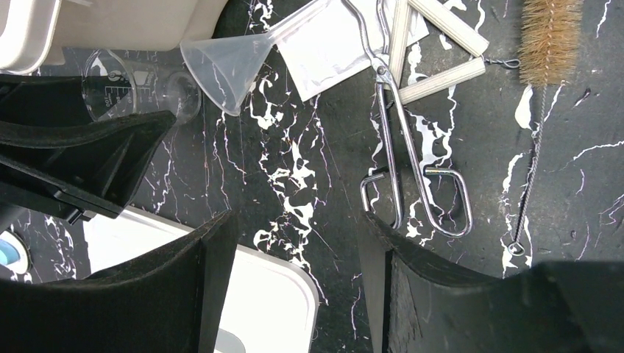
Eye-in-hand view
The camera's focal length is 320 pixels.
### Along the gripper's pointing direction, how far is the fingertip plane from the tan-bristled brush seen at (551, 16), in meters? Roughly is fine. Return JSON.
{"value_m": 0.09}

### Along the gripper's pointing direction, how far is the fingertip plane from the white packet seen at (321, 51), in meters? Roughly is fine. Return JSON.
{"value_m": 0.13}

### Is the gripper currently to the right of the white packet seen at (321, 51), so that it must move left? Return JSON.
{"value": false}

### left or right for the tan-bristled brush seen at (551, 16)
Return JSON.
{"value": "right"}

